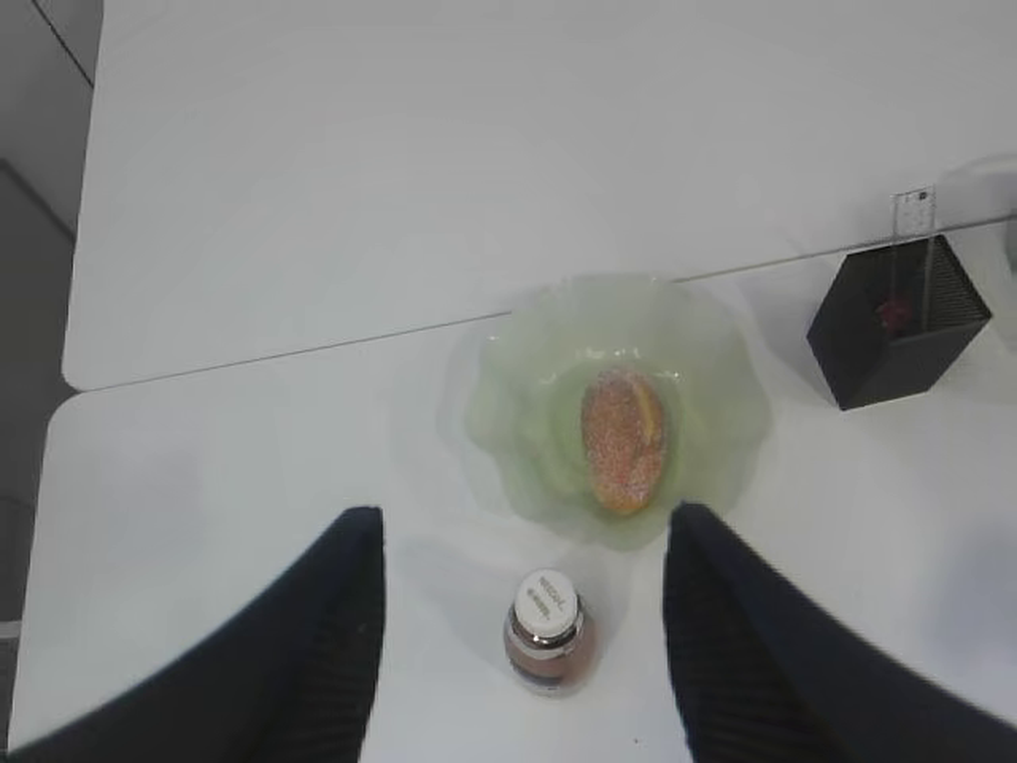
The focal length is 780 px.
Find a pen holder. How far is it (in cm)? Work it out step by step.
Location: (881, 350)
Endpoints: (817, 358), (969, 282)
Span in the image = √((969 − 817)² + (358 − 282)²) = 170 px
Physical span ≈ 12.1 cm
Depth = focal length × physical span ÷ span in the image = 780 × 12.1 ÷ 170 = 55.5 cm
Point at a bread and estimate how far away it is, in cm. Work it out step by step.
Location: (623, 412)
Endpoints: (618, 367), (631, 513)
Span in the image = √((631 − 618)² + (513 − 367)²) = 147 px
Physical span ≈ 10.6 cm
Depth = focal length × physical span ÷ span in the image = 780 × 10.6 ÷ 147 = 56.2 cm
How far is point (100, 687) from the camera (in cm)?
54.8
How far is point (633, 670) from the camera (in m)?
0.526
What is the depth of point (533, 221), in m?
0.724
